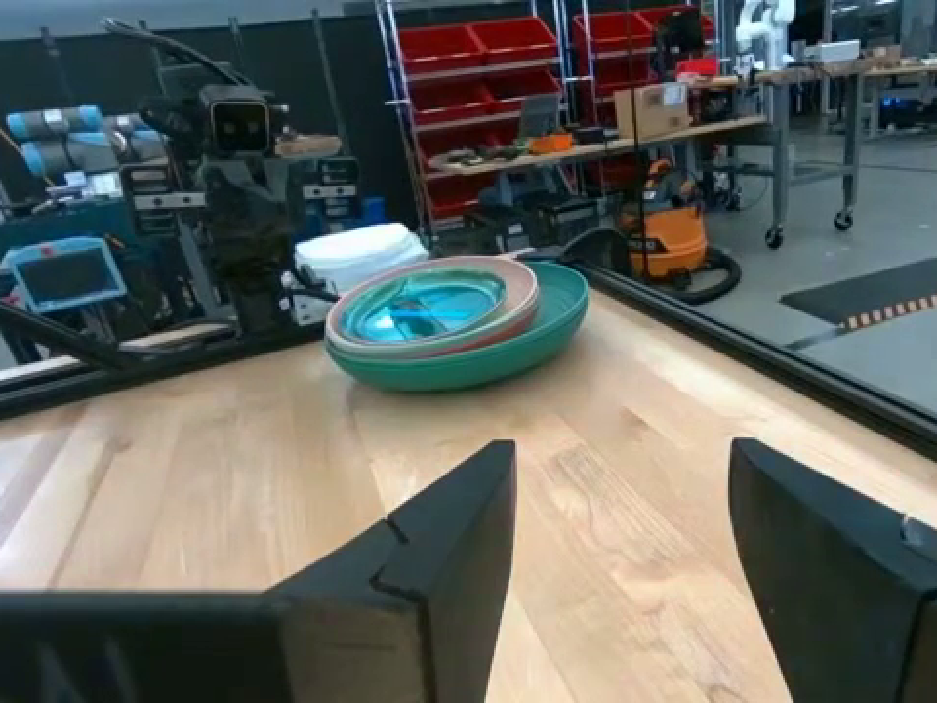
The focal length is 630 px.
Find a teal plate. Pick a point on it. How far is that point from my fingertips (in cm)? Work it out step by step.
Where the fingertips would meet: pixel (620, 464), depth ≈ 10.9 cm
Teal plate: pixel (432, 303), depth ≈ 60.9 cm
Ahead = object depth - fingertip depth = 60.9 - 10.9 = 50.0 cm
Right of the fingertips ≈ -13.2 cm
Down from the fingertips ≈ -6.9 cm
Distance = sqrt(ahead^2 + right^2 + down^2) = sqrt(50.0^2 + (-13.2)^2 + (-6.9)^2) = 52.2 cm
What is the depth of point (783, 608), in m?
0.086
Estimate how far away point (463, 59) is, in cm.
409.4
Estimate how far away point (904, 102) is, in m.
6.175
